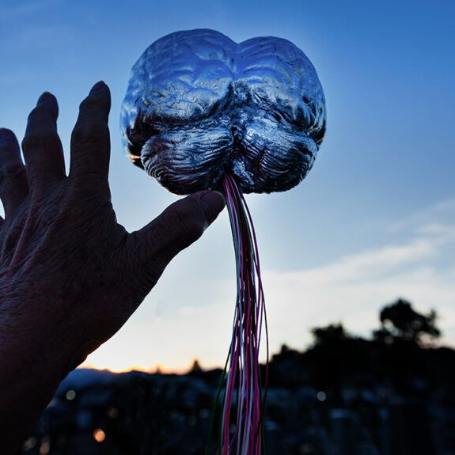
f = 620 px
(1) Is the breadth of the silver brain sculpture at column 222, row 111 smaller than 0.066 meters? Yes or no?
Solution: no
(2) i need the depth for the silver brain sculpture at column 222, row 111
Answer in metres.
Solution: approximately 0.455 meters
